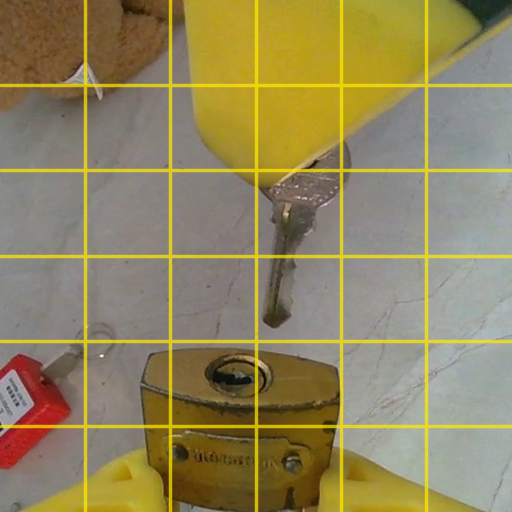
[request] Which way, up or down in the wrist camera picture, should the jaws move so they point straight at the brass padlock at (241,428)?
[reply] up
